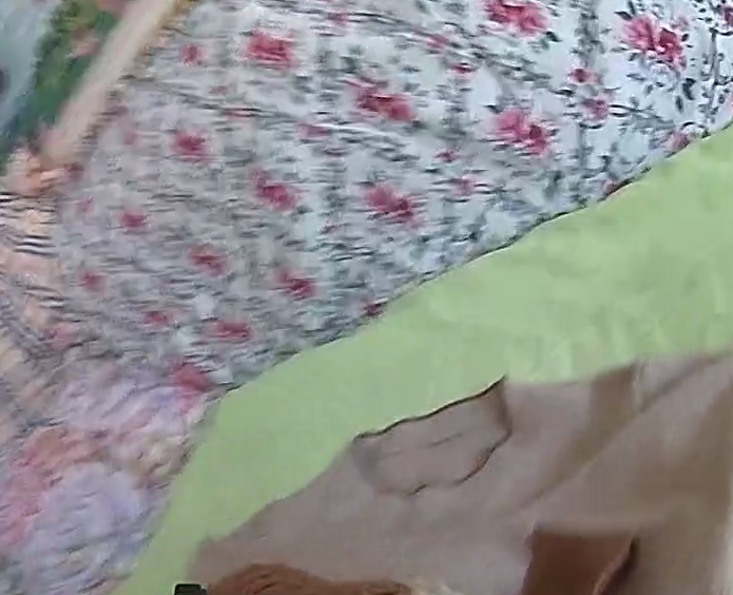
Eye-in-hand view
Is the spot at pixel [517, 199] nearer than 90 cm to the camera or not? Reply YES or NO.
YES.
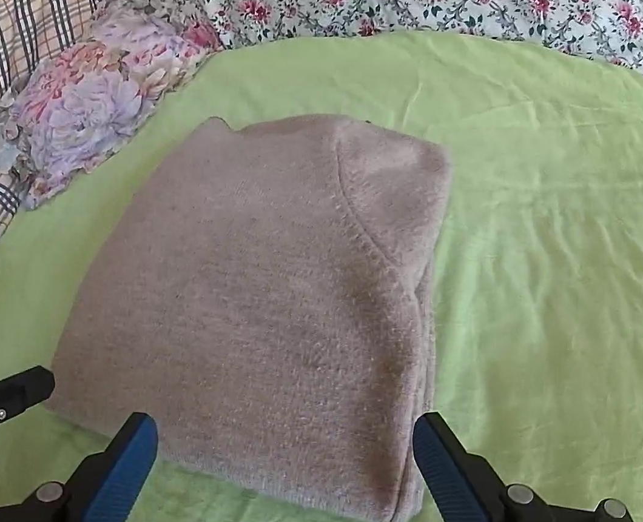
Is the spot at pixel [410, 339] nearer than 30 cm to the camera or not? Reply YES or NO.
YES.
